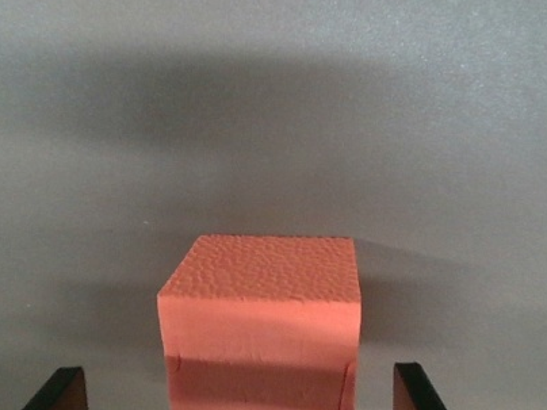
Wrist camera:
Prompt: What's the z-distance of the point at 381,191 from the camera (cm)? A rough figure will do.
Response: Estimated at 19 cm.

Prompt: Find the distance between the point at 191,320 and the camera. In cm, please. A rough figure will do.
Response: 15 cm.

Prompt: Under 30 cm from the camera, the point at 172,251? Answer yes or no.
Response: yes

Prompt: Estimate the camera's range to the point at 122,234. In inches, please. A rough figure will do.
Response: Estimated at 8 in.

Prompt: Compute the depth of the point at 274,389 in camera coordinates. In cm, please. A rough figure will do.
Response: Its depth is about 15 cm.

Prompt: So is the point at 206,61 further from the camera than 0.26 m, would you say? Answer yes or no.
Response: no

